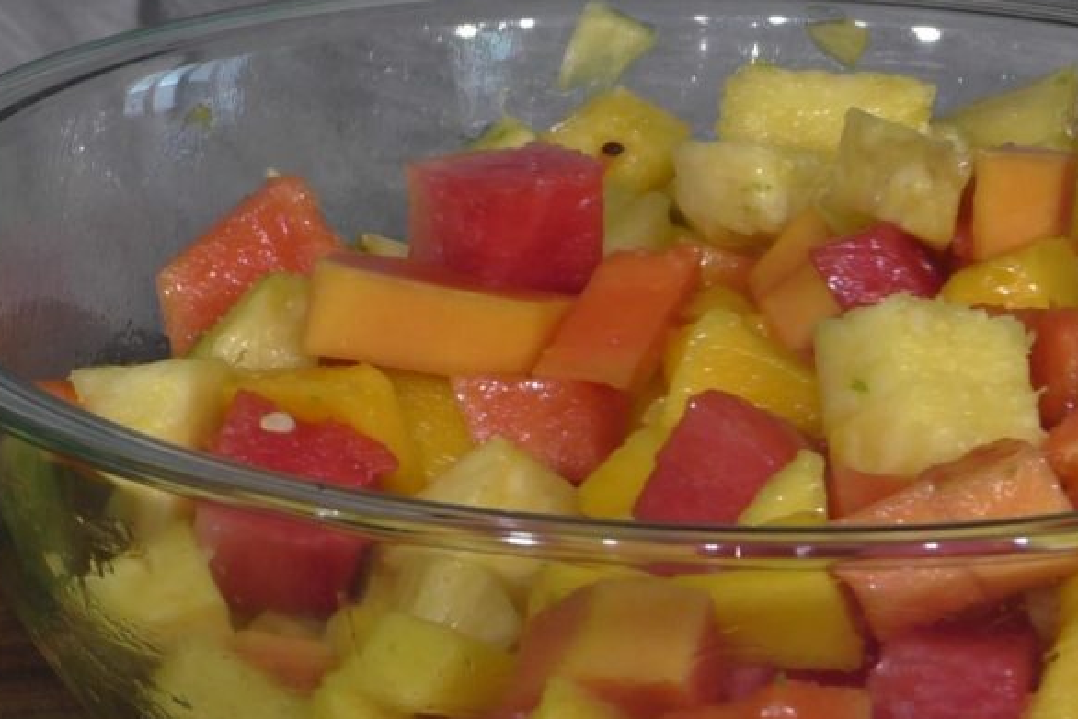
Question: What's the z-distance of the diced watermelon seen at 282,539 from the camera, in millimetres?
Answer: ~394 mm

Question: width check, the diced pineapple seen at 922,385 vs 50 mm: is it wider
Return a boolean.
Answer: False

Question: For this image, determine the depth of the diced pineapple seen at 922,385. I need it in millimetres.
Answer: ~441 mm

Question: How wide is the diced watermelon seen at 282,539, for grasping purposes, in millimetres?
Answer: ~25 mm

